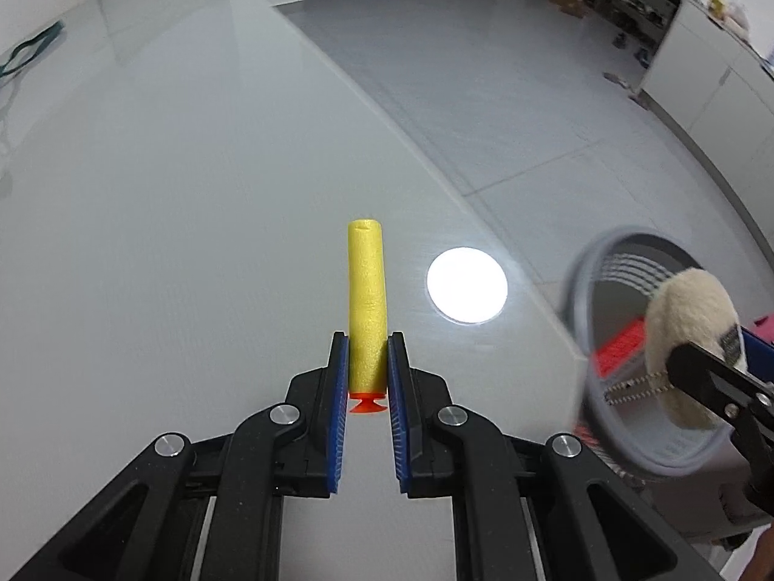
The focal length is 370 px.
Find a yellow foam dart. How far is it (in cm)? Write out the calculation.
Position in the image: (365, 293)
Edge pixels: (367, 219), (367, 412)
Span in pixels = 412 - 219 = 193 px
Real span ≈ 7.1 cm
Distance from the camera = focal length * real span / span in pixels = 370 * 7.1 / 193 = 13.6 cm
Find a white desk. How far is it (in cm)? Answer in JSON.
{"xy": [136, 207], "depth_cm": 27.2}
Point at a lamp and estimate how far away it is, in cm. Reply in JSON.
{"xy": [465, 285], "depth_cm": 25.5}
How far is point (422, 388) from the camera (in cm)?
9.1
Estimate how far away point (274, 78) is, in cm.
36.8
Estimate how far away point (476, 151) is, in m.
1.390
